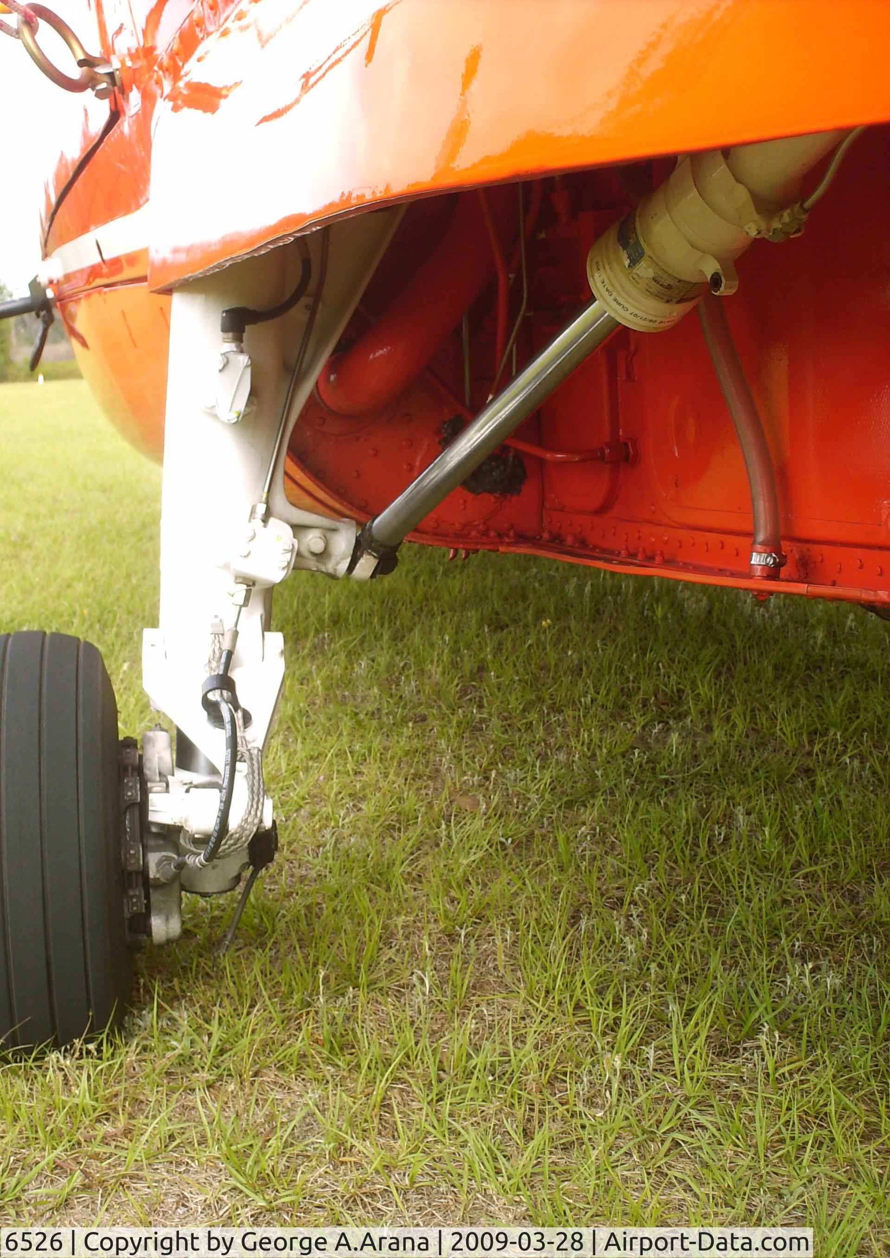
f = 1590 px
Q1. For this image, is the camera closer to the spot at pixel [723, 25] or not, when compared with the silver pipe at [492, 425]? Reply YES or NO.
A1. YES.

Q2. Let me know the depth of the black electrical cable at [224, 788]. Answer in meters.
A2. 1.530 m.

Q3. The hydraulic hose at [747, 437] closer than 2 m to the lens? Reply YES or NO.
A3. YES.

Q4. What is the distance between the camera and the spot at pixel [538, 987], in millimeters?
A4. 1717 mm.

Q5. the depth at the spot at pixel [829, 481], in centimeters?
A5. 157.8 cm.

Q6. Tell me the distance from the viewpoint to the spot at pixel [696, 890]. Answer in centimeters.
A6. 188.1 cm.

